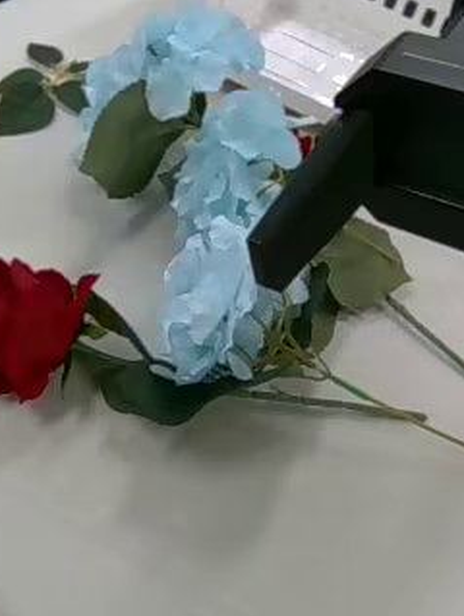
From the viewpoint of this photo, the point at 74,126 is 67.8 cm away.
From the viewpoint of this photo, the point at 350,282 is 59.1 cm away.
From the viewpoint of this photo, the point at 43,421 is 45.5 cm away.
From the viewpoint of this photo, the point at 111,207 is 61.1 cm away.
From the viewpoint of this photo, the point at 426,416 is 53.3 cm away.
From the viewpoint of this photo, the point at 12,400 is 45.9 cm away.
